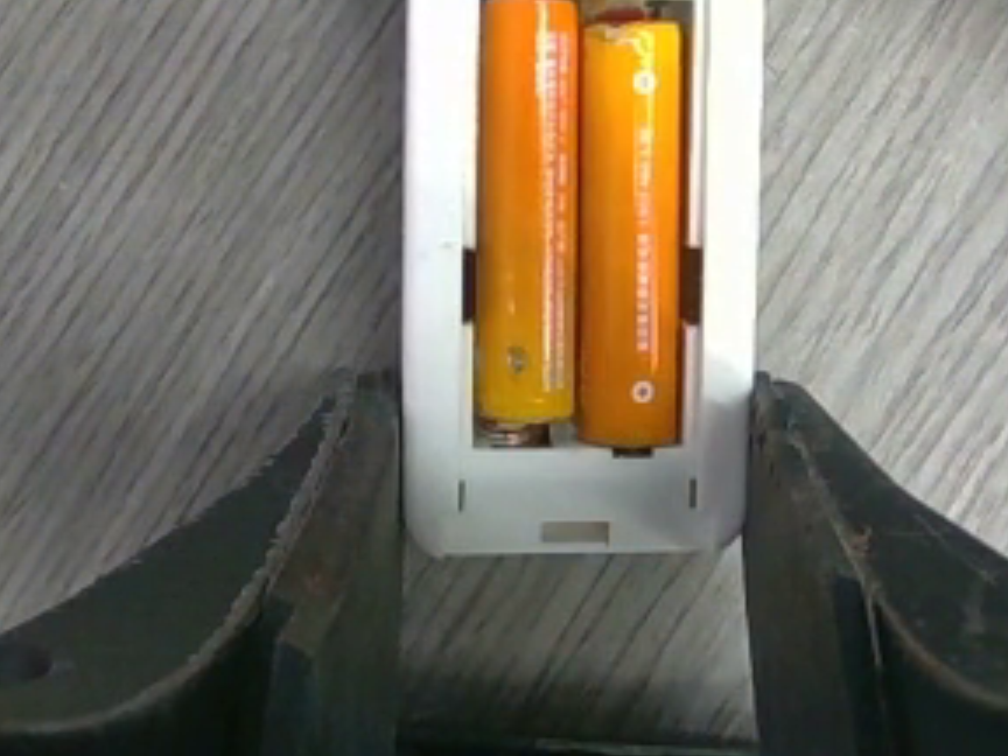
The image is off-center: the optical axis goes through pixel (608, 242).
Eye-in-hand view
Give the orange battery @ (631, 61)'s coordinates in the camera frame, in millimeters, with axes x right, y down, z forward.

(2, -18, 136)

